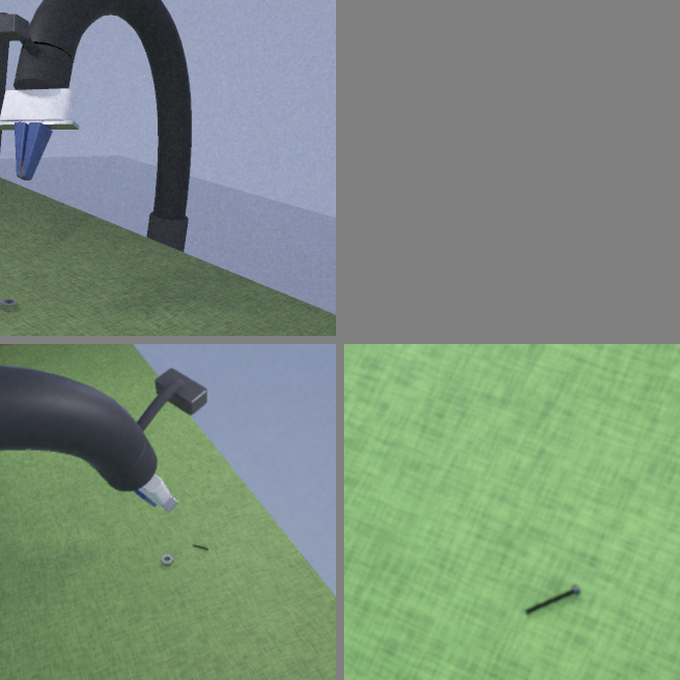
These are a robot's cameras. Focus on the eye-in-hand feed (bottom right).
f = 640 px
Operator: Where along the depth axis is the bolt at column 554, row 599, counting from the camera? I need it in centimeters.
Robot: 34.3 centimeters.
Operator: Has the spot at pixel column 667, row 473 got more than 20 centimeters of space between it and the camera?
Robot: Yes.
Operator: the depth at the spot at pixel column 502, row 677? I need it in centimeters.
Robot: 33.9 centimeters.
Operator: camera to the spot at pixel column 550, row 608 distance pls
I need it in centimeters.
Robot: 34.6 centimeters.
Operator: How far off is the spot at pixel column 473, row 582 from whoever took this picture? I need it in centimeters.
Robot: 35.4 centimeters.
